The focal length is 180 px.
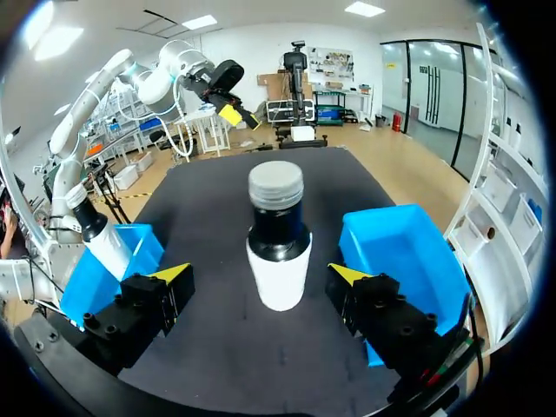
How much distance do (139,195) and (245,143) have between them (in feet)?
5.952

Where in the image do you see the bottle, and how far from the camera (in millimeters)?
(279, 240), 149 millimeters

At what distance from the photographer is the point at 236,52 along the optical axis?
2.905 meters

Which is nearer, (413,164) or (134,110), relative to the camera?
(413,164)

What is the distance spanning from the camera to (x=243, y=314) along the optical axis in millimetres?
226

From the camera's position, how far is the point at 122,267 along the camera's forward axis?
0.756 feet

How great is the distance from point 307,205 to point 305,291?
0.204 m

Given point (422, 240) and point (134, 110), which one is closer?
point (422, 240)

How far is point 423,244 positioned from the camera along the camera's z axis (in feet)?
0.768

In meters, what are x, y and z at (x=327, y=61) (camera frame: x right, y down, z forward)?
(1.335, -3.218, 3.071)

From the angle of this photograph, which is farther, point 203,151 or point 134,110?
point 134,110

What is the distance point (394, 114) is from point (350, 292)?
4888mm

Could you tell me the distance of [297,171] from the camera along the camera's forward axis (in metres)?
0.135

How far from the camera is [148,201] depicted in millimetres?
474

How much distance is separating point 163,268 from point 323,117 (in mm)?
3943

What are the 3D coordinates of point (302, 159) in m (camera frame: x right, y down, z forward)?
(0.114, -0.145, 0.586)

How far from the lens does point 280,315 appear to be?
0.222 metres

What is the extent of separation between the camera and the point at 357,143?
2.598 meters
